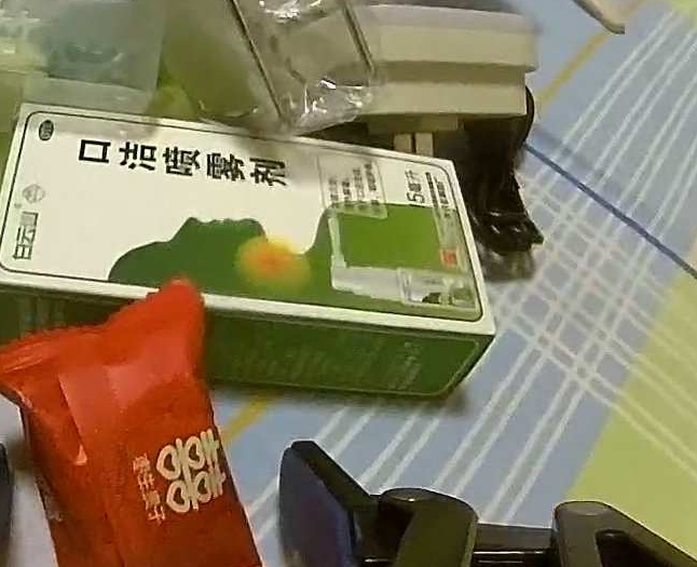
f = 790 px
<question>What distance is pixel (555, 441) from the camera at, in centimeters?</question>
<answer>That's 20.6 centimeters.</answer>
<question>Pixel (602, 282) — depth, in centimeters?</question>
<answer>Somewhere near 24.7 centimeters.</answer>
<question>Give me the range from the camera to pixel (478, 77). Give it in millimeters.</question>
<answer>Somewhere near 213 millimeters.</answer>
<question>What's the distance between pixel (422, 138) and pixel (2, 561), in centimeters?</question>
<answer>Just about 15.0 centimeters.</answer>
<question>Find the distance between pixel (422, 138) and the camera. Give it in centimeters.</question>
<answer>Around 22.0 centimeters.</answer>
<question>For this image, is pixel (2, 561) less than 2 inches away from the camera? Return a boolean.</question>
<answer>false</answer>
